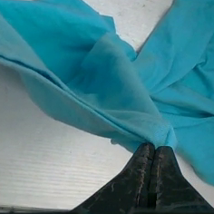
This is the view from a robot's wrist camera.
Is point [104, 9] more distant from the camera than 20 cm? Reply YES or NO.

YES

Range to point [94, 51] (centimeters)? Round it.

Around 36 cm

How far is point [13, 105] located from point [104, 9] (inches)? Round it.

Around 6 in

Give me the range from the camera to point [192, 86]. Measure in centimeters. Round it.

Around 43 cm

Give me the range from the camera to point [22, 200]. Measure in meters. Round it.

Around 0.39 m

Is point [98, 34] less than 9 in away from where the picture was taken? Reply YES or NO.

NO

